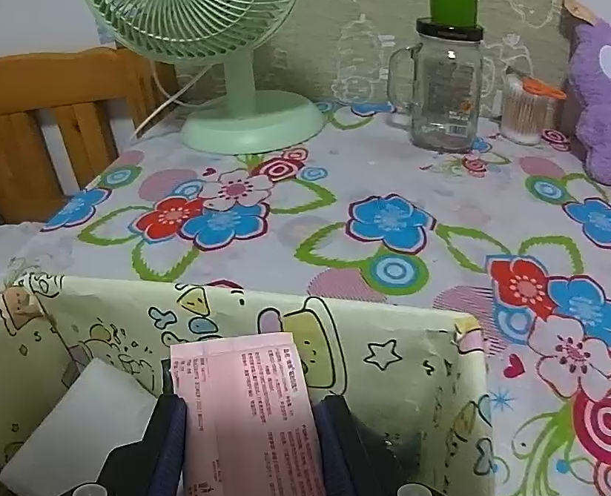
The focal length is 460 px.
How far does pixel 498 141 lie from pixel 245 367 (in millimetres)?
493

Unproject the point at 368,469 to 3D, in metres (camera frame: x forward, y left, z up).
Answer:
(0.086, -0.014, -0.045)

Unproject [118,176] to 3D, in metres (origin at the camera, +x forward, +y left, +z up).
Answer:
(0.472, 0.204, 0.083)

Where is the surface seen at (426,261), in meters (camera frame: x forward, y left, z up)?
(0.336, -0.091, -0.009)

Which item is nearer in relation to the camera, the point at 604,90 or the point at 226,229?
the point at 226,229

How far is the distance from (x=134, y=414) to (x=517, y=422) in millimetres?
201

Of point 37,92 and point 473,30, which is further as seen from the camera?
point 37,92

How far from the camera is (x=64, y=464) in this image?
0.142m

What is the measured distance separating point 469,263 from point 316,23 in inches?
15.92

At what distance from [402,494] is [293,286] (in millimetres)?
243

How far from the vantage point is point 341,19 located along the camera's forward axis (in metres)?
0.557

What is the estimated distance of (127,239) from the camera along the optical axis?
0.373 m

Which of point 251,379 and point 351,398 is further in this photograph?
point 351,398

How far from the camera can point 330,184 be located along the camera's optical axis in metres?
0.431

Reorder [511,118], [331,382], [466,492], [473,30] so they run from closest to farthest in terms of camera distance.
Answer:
[466,492] → [331,382] → [473,30] → [511,118]

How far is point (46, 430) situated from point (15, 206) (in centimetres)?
86.5

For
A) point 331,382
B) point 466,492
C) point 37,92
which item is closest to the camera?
point 466,492

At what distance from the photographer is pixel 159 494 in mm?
77

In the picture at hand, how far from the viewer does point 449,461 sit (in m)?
0.125

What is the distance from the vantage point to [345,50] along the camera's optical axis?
58.2cm

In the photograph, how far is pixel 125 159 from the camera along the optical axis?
50.5 centimetres

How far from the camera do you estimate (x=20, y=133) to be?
717mm

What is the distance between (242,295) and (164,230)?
0.237 m
